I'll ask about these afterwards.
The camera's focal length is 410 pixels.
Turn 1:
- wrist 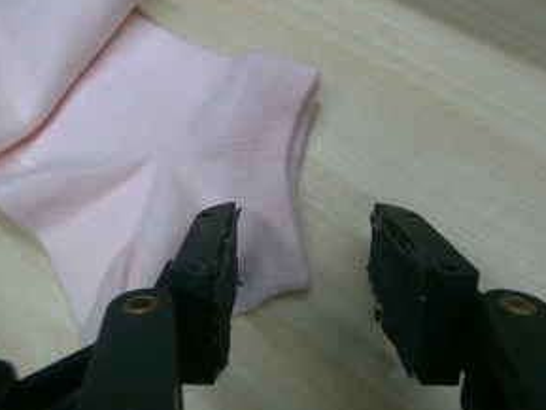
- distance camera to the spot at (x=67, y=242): 12.4 cm.
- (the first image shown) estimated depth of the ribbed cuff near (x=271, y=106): 12.4 cm.
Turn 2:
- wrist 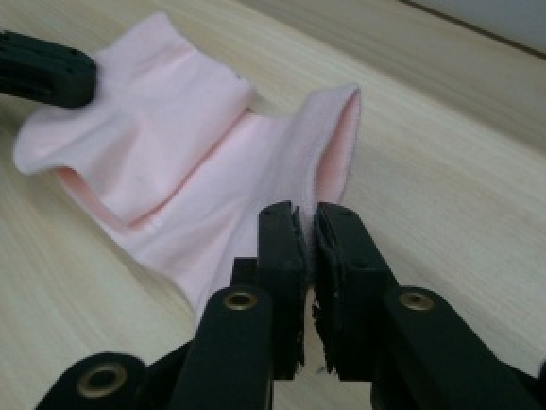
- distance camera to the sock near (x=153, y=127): 18.2 cm.
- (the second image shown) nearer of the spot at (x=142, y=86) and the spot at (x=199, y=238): The spot at (x=199, y=238).
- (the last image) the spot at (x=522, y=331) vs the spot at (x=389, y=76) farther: The spot at (x=389, y=76).
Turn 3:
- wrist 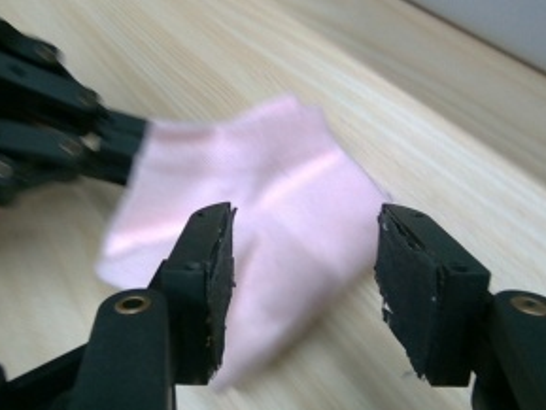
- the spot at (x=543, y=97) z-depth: 16.7 cm.
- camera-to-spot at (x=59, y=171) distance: 13.7 cm.
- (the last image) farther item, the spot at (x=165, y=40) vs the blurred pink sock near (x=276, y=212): The spot at (x=165, y=40).
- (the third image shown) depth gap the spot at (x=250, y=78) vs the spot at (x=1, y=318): 3.2 cm.
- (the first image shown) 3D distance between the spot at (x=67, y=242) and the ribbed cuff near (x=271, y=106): 7.4 cm.
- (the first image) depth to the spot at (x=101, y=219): 12.6 cm.
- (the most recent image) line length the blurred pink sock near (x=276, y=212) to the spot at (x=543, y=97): 11.9 cm.
